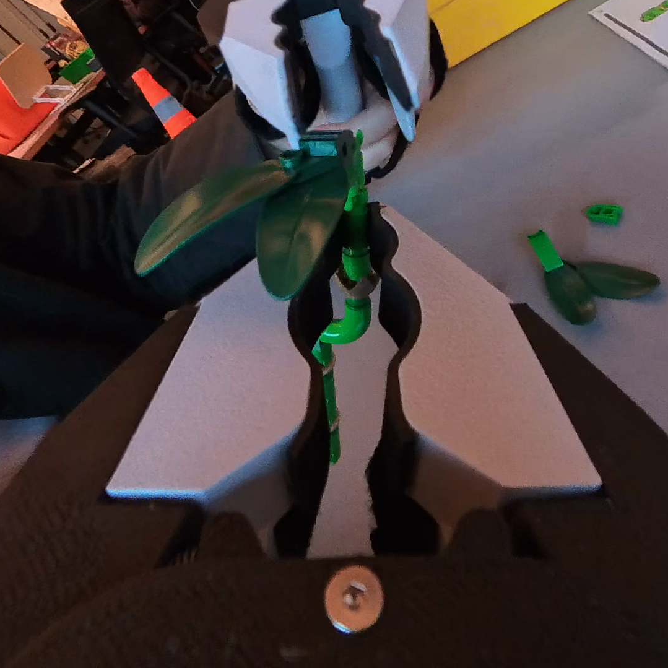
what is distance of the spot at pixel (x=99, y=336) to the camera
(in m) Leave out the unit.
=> 0.390
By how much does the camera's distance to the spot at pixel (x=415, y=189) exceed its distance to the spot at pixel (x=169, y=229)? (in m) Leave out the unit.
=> 0.228
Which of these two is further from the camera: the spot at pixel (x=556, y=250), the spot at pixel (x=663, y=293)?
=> spot at pixel (x=556, y=250)
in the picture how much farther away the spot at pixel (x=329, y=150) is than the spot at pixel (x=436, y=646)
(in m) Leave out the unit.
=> 0.047
